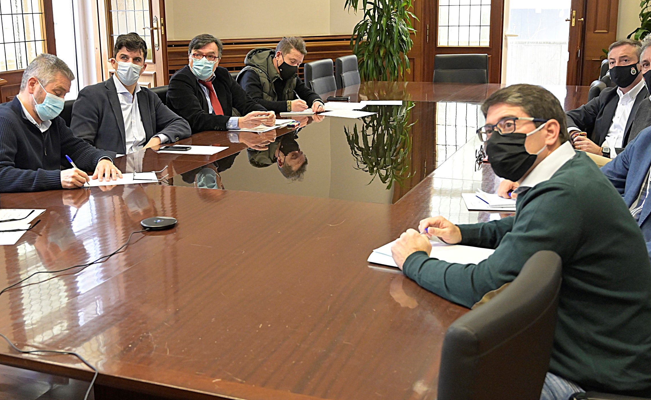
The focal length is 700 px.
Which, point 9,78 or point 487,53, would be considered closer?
point 9,78

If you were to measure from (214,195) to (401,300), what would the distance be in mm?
1138

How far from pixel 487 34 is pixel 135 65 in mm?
5837

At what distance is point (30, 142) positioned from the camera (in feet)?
9.42

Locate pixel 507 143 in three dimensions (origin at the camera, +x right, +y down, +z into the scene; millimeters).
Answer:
(421, -131, 1630)

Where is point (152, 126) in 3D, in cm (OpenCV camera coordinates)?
(-94, -40, 382)

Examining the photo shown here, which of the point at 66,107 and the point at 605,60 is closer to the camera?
the point at 66,107

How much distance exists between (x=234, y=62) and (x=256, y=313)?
6.68 meters

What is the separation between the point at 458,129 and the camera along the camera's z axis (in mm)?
3971

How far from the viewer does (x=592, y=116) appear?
4.27m

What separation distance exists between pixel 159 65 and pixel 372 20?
8.17ft

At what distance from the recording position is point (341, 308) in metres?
1.58

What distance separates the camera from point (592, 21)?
25.8ft

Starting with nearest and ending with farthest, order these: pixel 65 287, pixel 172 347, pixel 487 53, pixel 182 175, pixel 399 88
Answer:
pixel 172 347, pixel 65 287, pixel 182 175, pixel 399 88, pixel 487 53

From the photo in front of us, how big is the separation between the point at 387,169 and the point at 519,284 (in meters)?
1.97

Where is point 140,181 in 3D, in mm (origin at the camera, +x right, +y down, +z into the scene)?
(-737, -72, 2793)

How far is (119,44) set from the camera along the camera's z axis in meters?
3.52

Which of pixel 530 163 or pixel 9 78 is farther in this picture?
pixel 9 78

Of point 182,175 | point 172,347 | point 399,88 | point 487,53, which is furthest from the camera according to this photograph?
point 487,53

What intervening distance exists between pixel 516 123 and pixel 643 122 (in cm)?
200

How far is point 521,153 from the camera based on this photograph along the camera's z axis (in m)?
1.63

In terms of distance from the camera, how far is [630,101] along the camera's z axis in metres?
3.83

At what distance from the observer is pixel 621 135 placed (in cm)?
379
